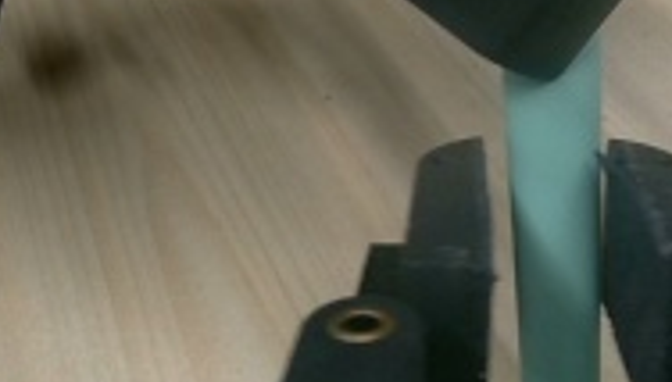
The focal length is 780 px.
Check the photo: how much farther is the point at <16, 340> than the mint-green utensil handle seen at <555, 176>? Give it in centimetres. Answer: 7.9
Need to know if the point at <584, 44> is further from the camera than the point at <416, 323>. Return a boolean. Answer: true
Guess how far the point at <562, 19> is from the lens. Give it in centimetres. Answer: 9.0
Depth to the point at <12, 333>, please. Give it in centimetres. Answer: 16.9
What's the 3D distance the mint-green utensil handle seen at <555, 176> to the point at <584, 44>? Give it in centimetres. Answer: 1.7
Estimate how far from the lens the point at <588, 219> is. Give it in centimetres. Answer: 8.7
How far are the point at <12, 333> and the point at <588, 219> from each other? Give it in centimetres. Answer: 12.6
